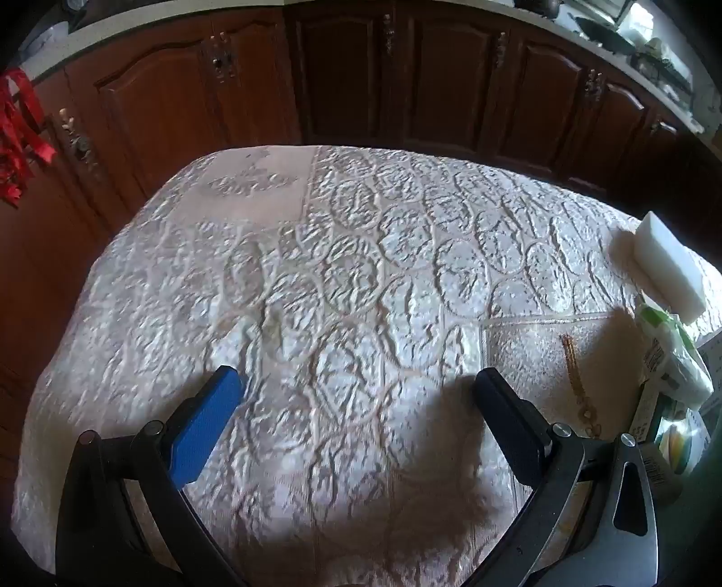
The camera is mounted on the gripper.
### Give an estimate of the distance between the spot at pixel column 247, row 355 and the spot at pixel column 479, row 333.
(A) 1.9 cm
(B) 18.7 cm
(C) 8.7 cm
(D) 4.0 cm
C

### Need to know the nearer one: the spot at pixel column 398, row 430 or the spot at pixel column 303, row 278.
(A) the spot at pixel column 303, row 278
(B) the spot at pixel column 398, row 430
B

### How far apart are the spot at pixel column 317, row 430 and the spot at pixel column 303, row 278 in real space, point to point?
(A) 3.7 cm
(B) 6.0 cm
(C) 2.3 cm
B

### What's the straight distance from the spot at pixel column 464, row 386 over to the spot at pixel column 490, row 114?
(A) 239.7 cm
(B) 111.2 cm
B

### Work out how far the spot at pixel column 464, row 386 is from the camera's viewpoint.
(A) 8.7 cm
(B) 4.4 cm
A

